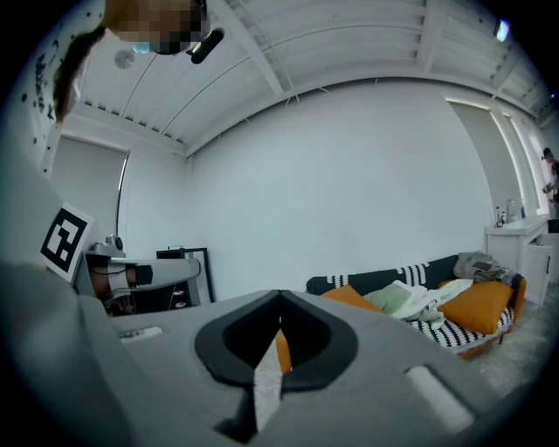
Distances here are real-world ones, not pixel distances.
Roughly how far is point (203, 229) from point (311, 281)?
1.543 m

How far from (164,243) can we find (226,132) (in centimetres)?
185.1

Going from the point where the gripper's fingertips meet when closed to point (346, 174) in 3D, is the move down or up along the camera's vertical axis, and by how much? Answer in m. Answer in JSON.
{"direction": "up", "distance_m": 0.489}

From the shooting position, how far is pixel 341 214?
1.061 m

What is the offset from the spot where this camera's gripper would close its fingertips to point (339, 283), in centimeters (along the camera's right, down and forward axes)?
(46.4, 43.0, 85.5)

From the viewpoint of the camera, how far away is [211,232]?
1.598m

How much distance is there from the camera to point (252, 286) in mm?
1328

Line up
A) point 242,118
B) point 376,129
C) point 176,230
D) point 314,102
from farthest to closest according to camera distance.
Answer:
1. point 176,230
2. point 242,118
3. point 314,102
4. point 376,129

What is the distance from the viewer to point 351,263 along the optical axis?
1.002 m

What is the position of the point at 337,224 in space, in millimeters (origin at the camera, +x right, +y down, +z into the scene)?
(466, 11, 1067)

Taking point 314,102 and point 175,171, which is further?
point 175,171

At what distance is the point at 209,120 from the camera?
1.456 meters

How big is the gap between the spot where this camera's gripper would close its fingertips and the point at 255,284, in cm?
138.0

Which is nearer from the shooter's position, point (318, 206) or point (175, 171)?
point (318, 206)

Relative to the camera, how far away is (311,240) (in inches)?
44.85

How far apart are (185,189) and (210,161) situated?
662mm

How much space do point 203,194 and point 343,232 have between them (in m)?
1.869

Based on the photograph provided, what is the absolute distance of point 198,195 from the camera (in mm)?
1761

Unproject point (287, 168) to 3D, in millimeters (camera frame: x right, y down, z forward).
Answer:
(52, -557, 1263)

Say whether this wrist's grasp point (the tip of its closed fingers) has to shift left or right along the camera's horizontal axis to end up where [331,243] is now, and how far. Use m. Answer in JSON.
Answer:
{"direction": "right", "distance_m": 0.423}

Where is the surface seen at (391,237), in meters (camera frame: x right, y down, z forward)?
(0.890, 0.111, 0.892)

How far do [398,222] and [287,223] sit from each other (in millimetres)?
970

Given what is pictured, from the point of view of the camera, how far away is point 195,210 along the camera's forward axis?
5.807 feet

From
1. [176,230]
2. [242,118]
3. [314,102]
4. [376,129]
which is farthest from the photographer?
[176,230]

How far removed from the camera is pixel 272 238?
127.7 centimetres

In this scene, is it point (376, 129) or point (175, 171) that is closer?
point (376, 129)

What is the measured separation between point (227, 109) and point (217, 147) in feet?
1.881
